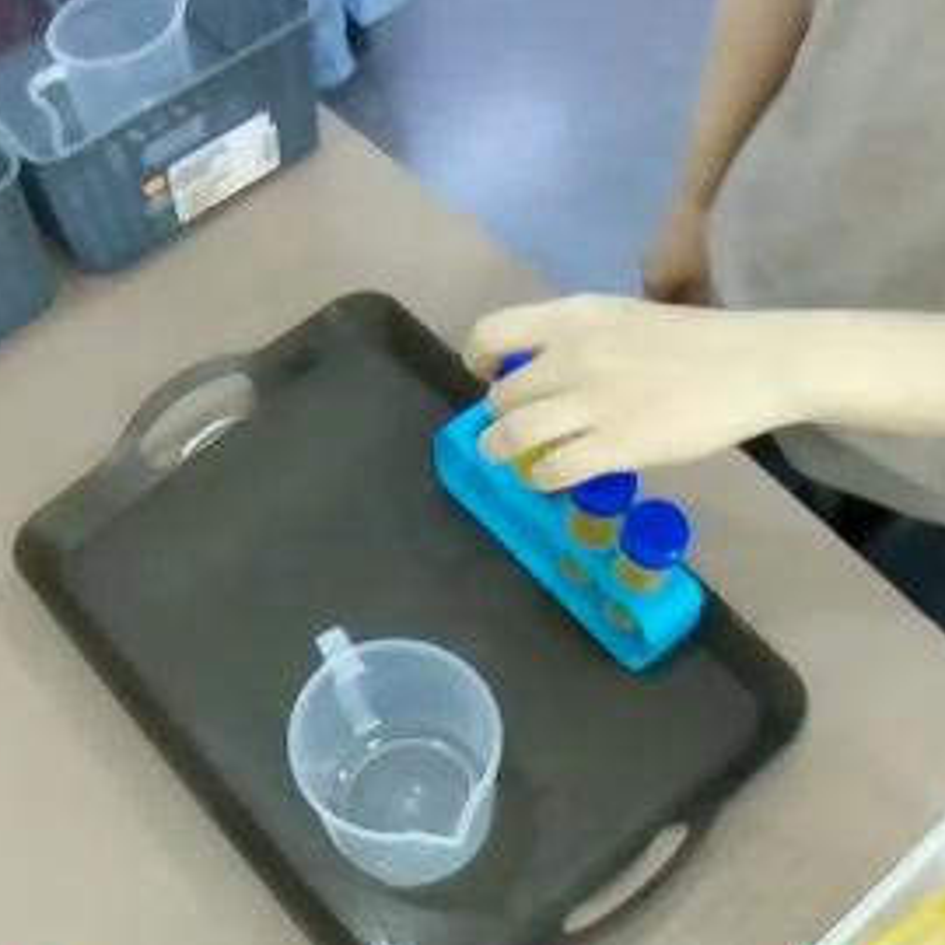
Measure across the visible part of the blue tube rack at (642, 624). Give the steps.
Real span ≈ 17.4 cm
Edge pixels: (456, 419), (679, 642)
Span in the image = √((679 - 456)² + (642 - 419)²) = 315 px
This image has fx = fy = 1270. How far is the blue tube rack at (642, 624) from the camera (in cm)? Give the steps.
Distance = focal length · real span / span in the image = 1270 · 17.4 / 315 = 70.2 cm
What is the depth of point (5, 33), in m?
0.93
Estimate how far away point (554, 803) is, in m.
0.67
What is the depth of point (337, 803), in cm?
65.3
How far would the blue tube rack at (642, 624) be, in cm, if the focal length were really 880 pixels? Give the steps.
Distance = focal length · real span / span in the image = 880 · 17.4 / 315 = 48.6 cm
